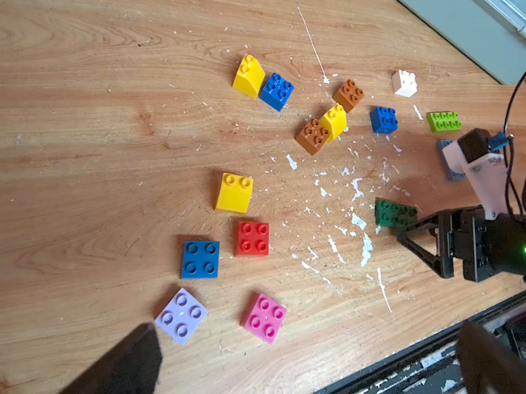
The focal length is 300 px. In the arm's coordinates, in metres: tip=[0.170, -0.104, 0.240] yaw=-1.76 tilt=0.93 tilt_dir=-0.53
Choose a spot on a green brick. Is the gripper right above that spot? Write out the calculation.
Green brick: pixel (398, 216)
Going straight down, the gripper lands at: (209, 312)
Offset right in the picture ≈ 0.237 m
Offset up in the picture ≈ 0.107 m
Picture right, in the arm's axes = (cos(yaw), sin(yaw)) = (cos(-1.76), sin(-1.76)) = (-0.188, -0.982)
Picture up, in the arm's axes = (-sin(yaw), cos(yaw)) = (0.982, -0.188)
Move = offset right × picture right + offset up × picture up = 0.237 × (-0.188, -0.982) + 0.107 × (0.982, -0.188) = (0.061, -0.253) m
New position = tip + move = (0.170, -0.104) + (0.061, -0.253) = (0.231, -0.357) m
Length of the move = √(0.061² + (-0.253)²) = 0.260 m
Lined up (within 0.02 m)? 0.260 ≥ 0.02, so no
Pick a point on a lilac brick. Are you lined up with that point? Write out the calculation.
Lilac brick: pixel (179, 319)
Going straight down, the gripper lands at: (209, 312)
Offset right in the picture ≈ -0.025 m
Offset up in the picture ≈ -0.005 m
Picture right, in the arm's axes = (cos(yaw), sin(yaw)) = (cos(-1.76), sin(-1.76)) = (-0.188, -0.982)
Picture up, in the arm's axes = (-sin(yaw), cos(yaw)) = (0.982, -0.188)
Move = offset right × picture right + offset up × picture up = -0.025 × (-0.188, -0.982) + (-0.005) × (0.982, -0.188) = (0.000, 0.025) m
New position = tip + move = (0.170, -0.104) + (0.000, 0.025) = (0.170, -0.079) m
Length of the move = √(0.000² + 0.025²) = 0.025 m
Lined up (within 0.02 m)? 0.025 ≥ 0.02, so no
